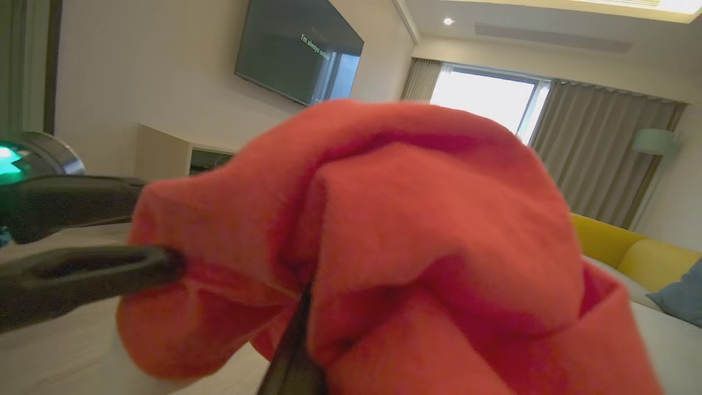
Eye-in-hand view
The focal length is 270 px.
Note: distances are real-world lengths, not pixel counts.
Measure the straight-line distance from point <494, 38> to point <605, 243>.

about 8.3 ft

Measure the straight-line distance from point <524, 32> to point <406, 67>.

about 4.3 ft

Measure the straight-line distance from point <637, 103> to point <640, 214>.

about 3.7 ft

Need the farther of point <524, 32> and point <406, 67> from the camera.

point <406, 67>

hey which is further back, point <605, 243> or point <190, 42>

point <605, 243>

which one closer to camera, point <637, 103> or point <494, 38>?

point <637, 103>

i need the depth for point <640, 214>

about 8.8 ft

